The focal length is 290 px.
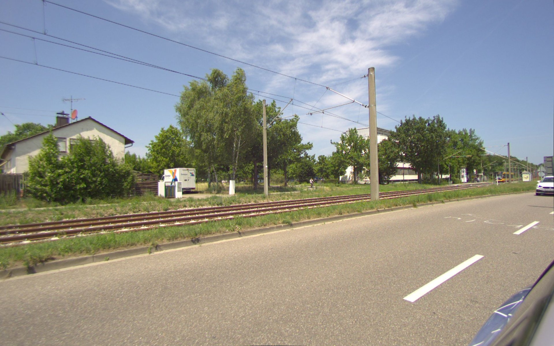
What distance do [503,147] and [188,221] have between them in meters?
61.5

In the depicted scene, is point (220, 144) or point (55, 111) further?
point (55, 111)

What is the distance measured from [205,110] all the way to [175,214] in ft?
58.0

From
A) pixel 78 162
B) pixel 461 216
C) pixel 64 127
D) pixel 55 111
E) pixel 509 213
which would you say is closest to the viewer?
pixel 461 216

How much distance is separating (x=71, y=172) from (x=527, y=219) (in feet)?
73.5

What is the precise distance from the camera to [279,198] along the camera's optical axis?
2140 cm

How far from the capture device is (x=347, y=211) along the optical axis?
379 inches

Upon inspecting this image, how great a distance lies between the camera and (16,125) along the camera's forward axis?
66040 mm

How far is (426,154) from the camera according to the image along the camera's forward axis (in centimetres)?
5681

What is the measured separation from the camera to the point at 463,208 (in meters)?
11.9

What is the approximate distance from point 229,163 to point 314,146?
2876cm

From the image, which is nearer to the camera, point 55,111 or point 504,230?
point 504,230

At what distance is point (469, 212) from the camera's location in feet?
34.8

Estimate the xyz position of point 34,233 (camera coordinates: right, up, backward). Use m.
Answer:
(-6.84, -1.76, -8.21)

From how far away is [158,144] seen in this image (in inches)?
2061

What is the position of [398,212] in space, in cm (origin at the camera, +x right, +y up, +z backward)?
(461, -152, -1054)

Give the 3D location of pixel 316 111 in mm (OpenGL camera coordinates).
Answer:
(2772, 3596, -18490)

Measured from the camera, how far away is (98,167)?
1919 cm

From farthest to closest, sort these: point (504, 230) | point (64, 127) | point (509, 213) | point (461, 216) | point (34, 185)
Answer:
point (64, 127)
point (34, 185)
point (509, 213)
point (461, 216)
point (504, 230)

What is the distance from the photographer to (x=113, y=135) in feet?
91.3

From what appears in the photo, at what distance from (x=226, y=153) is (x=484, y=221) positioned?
73.9 ft

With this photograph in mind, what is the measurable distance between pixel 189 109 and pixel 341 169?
46.9 m

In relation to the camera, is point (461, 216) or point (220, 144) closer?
point (461, 216)
